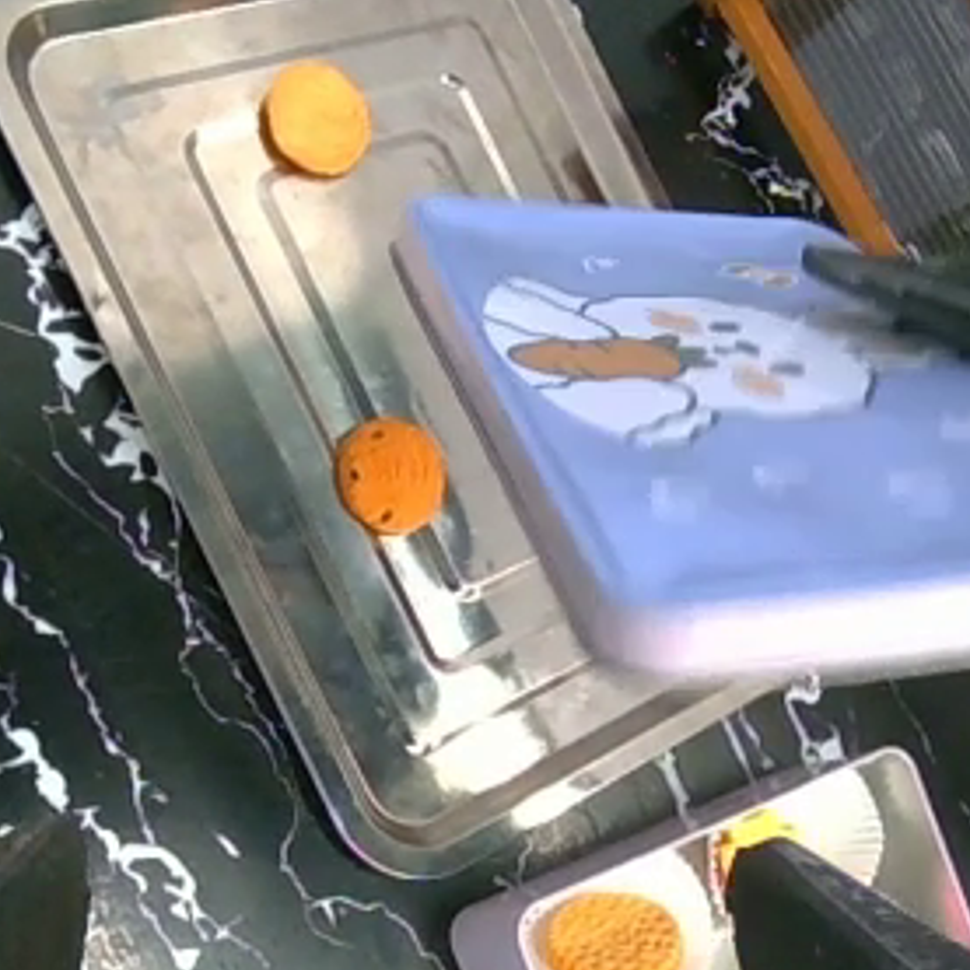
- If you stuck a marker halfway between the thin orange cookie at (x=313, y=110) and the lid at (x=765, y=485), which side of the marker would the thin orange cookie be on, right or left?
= left
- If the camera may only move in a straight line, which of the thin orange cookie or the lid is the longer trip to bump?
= the thin orange cookie
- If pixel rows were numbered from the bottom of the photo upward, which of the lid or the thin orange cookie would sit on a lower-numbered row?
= the lid
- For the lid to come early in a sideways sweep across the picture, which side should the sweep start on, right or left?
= right
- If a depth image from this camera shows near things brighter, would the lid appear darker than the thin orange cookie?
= no
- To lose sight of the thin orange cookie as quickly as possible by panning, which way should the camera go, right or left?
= right
